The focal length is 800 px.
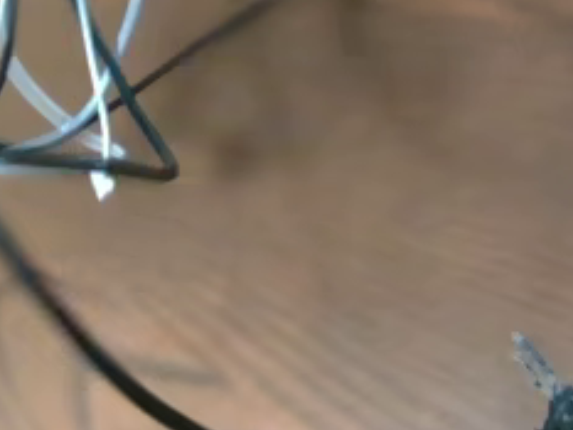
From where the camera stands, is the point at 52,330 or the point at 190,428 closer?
the point at 190,428

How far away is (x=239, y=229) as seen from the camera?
0.372 meters

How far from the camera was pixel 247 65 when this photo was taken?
41.0cm

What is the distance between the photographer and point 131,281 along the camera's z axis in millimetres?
407

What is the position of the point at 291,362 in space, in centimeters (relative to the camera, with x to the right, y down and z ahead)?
(0.1, 5.9, 32.8)

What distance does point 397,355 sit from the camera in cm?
30.0

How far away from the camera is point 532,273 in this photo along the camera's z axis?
0.920 feet

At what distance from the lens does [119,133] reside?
1.512ft

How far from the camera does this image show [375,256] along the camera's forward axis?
320 mm

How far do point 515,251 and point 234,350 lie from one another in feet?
0.414

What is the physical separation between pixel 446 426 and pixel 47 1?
0.450m

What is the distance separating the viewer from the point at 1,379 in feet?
1.467

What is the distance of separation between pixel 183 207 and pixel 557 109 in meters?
0.185

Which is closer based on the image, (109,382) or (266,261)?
(266,261)

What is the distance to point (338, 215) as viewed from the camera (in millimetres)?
339

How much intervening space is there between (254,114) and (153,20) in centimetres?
12.9

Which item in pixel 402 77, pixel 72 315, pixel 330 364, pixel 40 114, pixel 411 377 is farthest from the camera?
pixel 40 114

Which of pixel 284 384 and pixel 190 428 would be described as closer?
pixel 284 384

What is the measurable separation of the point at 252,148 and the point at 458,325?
0.141m

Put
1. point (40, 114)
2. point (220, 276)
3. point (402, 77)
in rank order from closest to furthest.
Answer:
point (402, 77) < point (220, 276) < point (40, 114)

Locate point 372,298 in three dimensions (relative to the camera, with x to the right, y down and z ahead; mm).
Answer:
(31, 32, 315)

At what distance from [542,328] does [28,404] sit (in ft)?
0.912

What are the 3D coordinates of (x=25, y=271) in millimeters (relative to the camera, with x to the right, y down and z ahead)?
(-159, 35, 472)
